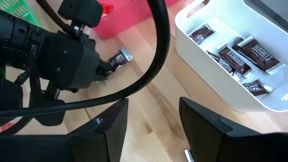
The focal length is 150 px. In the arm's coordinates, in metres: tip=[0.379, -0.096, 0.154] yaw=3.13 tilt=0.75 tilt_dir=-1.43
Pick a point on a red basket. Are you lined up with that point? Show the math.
Red basket: pixel (134, 20)
Going straight down, the gripper lands at: (161, 124)
Error right in the picture ~ -0.047 m
Error up in the picture ~ 0.211 m
Picture right, in the arm's axes = (cos(yaw), sin(yaw)) = (cos(3.13), sin(3.13)) = (-1.000, 0.012)
Picture up, in the arm's axes = (-sin(yaw), cos(yaw)) = (-0.012, -1.000)
Move = error right * picture right + error up * picture up = -0.047 * (-1.000, 0.012) + 0.211 * (-0.012, -1.000) = (0.044, -0.212) m
Goal = tip + move = (0.379, -0.096) + (0.044, -0.212) = (0.423, -0.308) m
Length of the move = sqrt(0.044**2 + (-0.212)**2) = 0.217 m
Lined up (within 0.02 m)? 0.217 >= 0.02, so no
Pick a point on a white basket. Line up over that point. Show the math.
White basket: pixel (234, 94)
Going straight down, the gripper lands at: (161, 124)
Error right in the picture ~ 0.108 m
Error up in the picture ~ 0.037 m
Picture right, in the arm's axes = (cos(yaw), sin(yaw)) = (cos(3.13), sin(3.13)) = (-1.000, 0.012)
Picture up, in the arm's axes = (-sin(yaw), cos(yaw)) = (-0.012, -1.000)
Move = error right * picture right + error up * picture up = 0.108 * (-1.000, 0.012) + 0.037 * (-0.012, -1.000) = (-0.108, -0.036) m
Goal = tip + move = (0.379, -0.096) + (-0.108, -0.036) = (0.271, -0.132) m
Length of the move = sqrt((-0.108)**2 + (-0.036)**2) = 0.114 m
Lined up before the move (within 0.02 m)? 0.114 >= 0.02, so no
